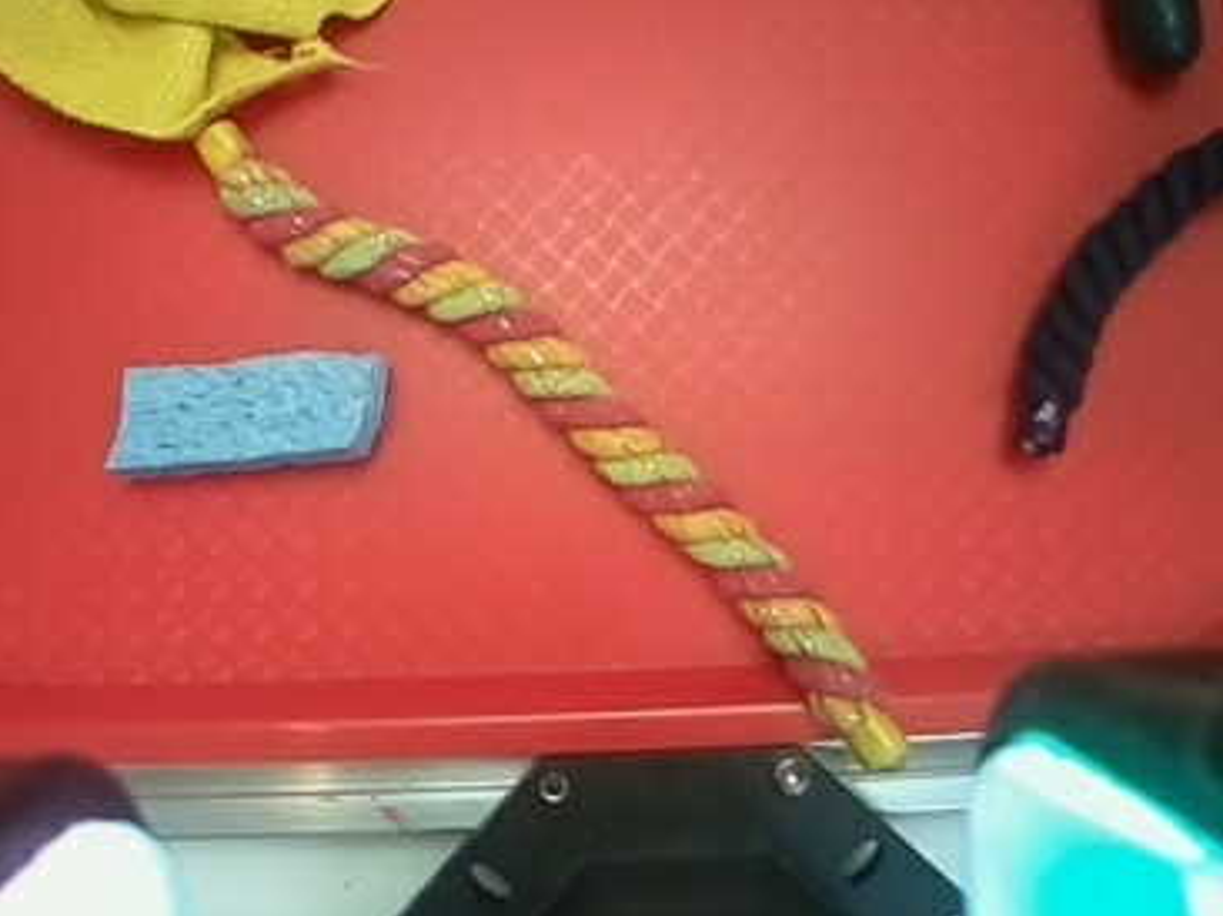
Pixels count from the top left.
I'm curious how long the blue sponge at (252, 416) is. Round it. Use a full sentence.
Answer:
The length of the blue sponge at (252, 416) is about 7 cm.
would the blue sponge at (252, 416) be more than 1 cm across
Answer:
yes
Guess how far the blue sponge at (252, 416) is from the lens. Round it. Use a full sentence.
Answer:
The blue sponge at (252, 416) lies at roughly 27 cm from the camera.
